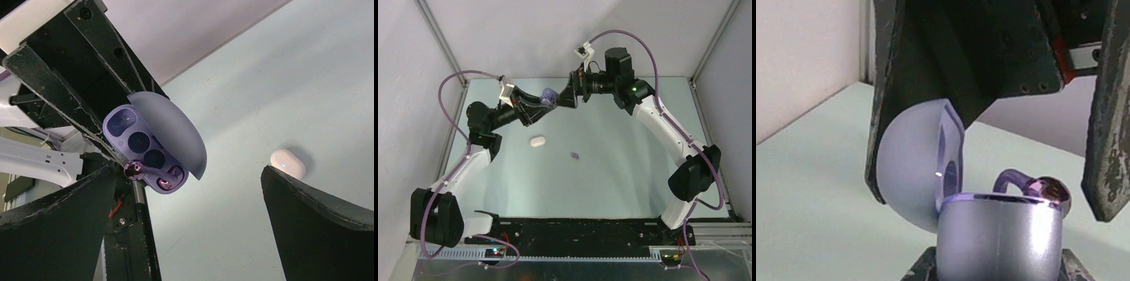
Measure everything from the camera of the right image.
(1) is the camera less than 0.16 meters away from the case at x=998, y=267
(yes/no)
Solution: yes
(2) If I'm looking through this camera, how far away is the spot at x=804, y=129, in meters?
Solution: 0.821 meters
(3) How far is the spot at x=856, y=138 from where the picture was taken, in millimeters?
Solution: 814 millimeters
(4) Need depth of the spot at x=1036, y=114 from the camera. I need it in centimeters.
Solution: 89.9 centimeters
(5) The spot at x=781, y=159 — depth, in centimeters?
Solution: 75.2 centimeters
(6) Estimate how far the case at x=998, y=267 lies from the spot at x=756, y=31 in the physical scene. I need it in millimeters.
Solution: 675 millimeters
